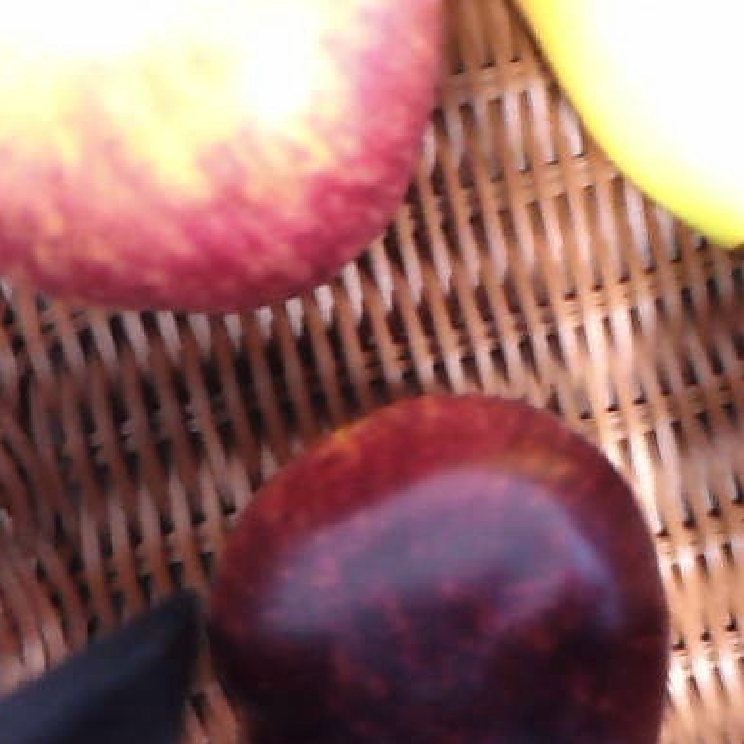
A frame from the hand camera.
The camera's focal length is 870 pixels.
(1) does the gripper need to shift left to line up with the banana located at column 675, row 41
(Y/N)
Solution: N
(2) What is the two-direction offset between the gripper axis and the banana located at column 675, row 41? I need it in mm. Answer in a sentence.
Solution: To line the gripper up with the banana located at column 675, row 41 in its own frame, it should move 25 mm right and 75 mm up.
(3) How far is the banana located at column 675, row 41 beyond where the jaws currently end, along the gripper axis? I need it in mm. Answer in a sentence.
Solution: The gripper's remaining advance to be level with the banana located at column 675, row 41 is 27 mm.
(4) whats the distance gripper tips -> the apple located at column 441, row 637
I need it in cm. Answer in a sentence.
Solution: From the end effector fingertips to the apple located at column 441, row 637 it is 2.5 cm.
